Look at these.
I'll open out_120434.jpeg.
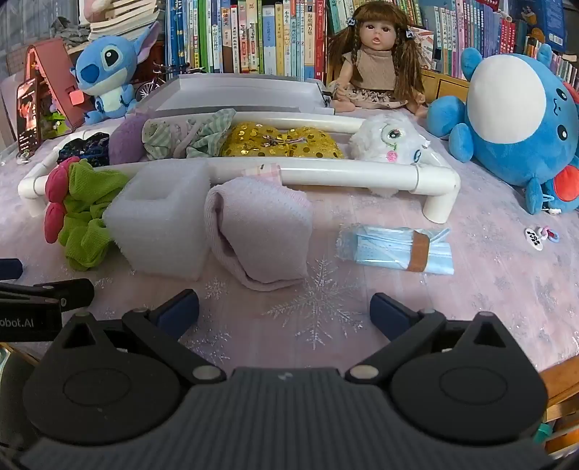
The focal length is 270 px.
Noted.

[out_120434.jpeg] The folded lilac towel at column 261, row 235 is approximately 59 mm in width.
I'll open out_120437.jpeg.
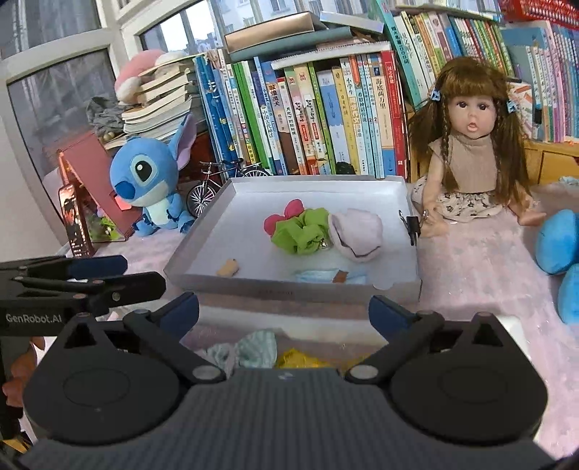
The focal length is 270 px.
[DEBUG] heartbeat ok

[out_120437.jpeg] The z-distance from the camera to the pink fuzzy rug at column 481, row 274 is 239 mm.
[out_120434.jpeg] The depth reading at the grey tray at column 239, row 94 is 448 mm.
